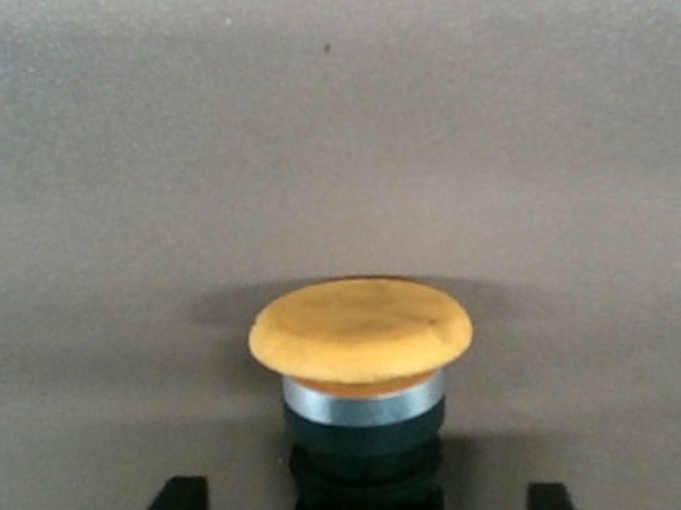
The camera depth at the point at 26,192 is 16.2cm.
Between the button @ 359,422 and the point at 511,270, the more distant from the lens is the point at 511,270.
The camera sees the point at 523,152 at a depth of 15.0cm.
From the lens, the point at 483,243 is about 15.6cm away.
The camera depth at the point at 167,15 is 15.0cm.
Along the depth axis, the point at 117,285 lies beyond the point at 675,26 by 2.5cm.
